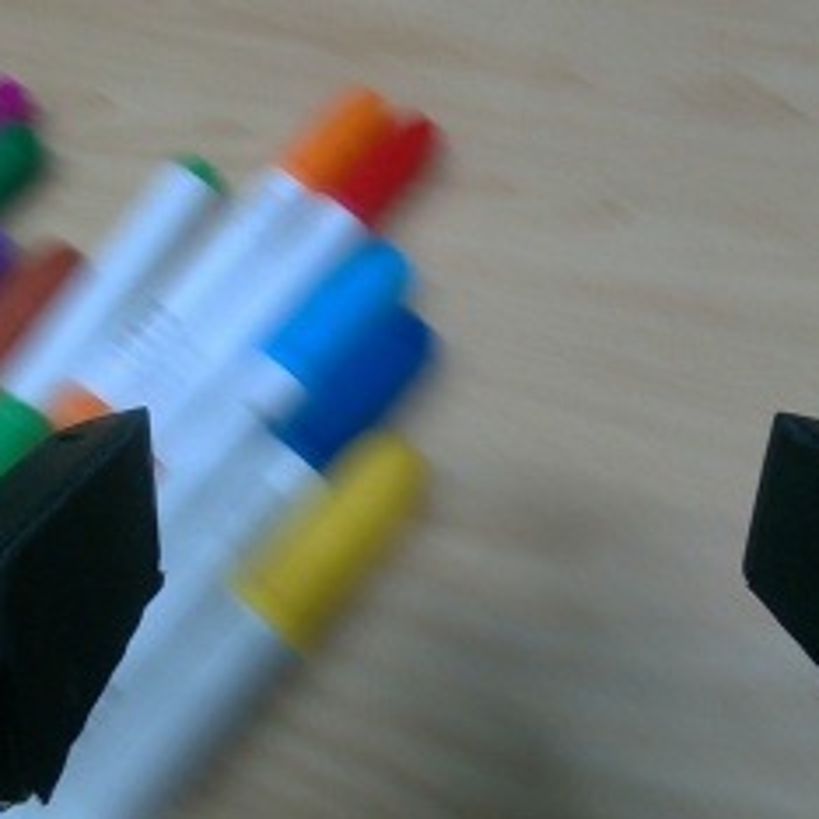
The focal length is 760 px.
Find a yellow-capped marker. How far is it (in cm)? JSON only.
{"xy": [337, 533], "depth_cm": 14.7}
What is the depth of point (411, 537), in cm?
16.3
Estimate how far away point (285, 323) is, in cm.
17.8
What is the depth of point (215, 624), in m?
0.139
